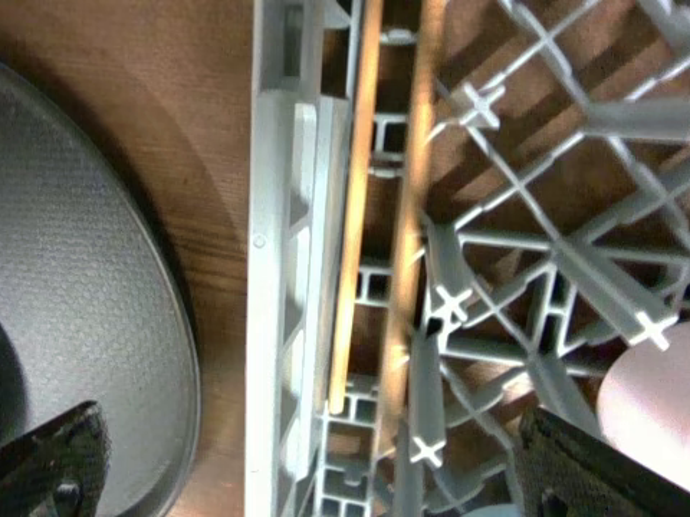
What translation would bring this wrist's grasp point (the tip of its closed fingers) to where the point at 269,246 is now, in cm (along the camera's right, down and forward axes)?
(-1.4, -3.8, 3.6)

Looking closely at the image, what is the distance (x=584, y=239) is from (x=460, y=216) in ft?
0.166

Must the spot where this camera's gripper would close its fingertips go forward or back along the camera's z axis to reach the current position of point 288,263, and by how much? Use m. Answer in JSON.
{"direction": "forward", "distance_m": 0.045}

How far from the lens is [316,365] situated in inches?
7.65

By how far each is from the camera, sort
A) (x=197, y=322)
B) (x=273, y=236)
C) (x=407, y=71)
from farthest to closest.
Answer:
(x=197, y=322)
(x=407, y=71)
(x=273, y=236)

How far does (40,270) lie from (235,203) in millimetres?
131

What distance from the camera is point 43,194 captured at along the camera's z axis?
0.811 feet

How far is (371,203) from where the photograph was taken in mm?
213

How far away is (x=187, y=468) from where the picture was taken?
27.3 cm

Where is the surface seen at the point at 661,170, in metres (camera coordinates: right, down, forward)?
(0.123, -0.035, 0.190)

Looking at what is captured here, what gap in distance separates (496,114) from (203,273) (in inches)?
6.44

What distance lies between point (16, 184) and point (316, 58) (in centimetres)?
20.7

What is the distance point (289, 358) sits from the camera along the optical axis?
17.0cm

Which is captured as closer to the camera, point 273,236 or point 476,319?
point 273,236

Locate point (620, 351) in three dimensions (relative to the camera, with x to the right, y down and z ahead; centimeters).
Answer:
(12.2, 4.1, 21.6)

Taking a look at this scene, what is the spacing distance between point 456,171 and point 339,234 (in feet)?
0.187

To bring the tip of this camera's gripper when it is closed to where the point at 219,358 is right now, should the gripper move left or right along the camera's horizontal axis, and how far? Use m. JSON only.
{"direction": "left", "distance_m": 0.065}

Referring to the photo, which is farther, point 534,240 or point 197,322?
point 197,322

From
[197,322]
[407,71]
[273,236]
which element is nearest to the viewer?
[273,236]

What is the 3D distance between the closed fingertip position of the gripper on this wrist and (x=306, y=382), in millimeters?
96

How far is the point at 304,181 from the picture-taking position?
15.6 cm

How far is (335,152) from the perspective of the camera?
0.171m

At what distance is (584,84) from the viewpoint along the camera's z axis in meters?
0.191

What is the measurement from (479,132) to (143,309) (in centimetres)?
19.7

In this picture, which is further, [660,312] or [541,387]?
[541,387]

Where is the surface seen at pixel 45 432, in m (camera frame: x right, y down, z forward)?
(-0.049, 0.029, 0.073)

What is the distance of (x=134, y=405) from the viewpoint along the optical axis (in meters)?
0.276
